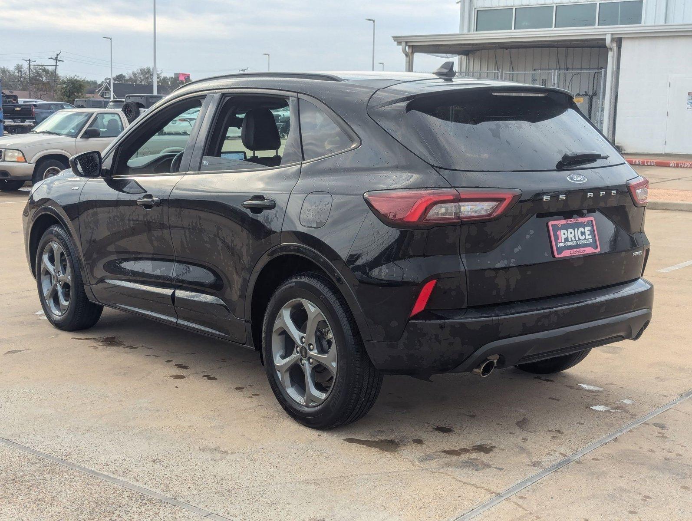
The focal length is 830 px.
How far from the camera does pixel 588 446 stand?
3900mm

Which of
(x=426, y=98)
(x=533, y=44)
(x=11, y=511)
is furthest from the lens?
(x=533, y=44)

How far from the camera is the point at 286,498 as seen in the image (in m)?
3.33

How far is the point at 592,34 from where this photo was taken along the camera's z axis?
25672mm

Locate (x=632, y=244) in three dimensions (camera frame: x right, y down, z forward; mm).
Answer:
(1431, -79, 4133)

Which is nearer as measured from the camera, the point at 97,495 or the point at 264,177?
the point at 97,495

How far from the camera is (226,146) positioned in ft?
15.3

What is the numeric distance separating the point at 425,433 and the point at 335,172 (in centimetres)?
135

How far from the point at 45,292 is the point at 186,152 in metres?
1.96

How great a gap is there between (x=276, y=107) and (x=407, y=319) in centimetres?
153

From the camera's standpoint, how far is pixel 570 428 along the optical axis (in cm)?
415

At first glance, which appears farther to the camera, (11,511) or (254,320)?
(254,320)

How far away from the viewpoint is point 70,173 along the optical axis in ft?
19.1

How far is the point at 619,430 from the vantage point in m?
4.10

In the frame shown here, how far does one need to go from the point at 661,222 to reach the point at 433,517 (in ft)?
33.5

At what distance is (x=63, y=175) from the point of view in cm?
589

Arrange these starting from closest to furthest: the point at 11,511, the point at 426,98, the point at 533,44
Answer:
the point at 11,511
the point at 426,98
the point at 533,44

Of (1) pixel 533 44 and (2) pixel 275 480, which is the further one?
(1) pixel 533 44

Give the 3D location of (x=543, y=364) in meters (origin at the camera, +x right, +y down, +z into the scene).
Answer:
(1.19, 0.62, 4.98)

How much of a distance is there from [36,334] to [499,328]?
3.67 meters

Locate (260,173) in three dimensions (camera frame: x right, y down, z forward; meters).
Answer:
(-0.45, -0.45, 4.30)

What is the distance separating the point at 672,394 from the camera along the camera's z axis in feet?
15.3

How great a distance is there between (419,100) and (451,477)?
5.53ft
